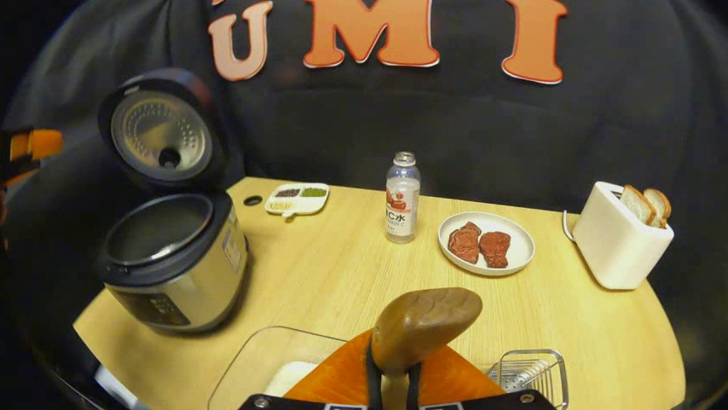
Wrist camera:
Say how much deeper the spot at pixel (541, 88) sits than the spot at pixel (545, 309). 16.4 centimeters.
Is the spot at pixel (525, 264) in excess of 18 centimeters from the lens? Yep.
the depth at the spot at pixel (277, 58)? 67.9 centimeters.
